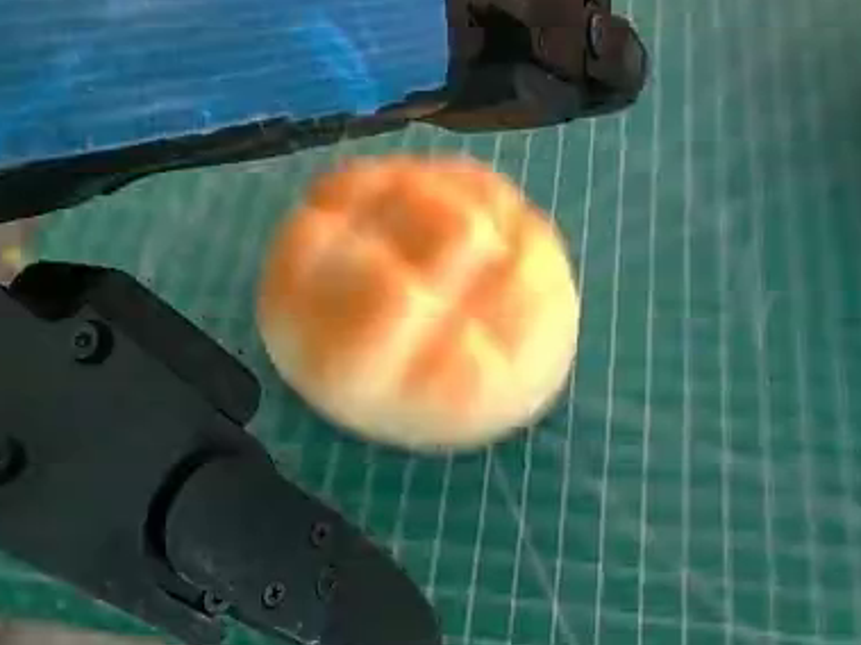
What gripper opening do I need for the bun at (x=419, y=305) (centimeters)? 7 centimeters
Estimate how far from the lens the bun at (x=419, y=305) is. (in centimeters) 19 centimeters
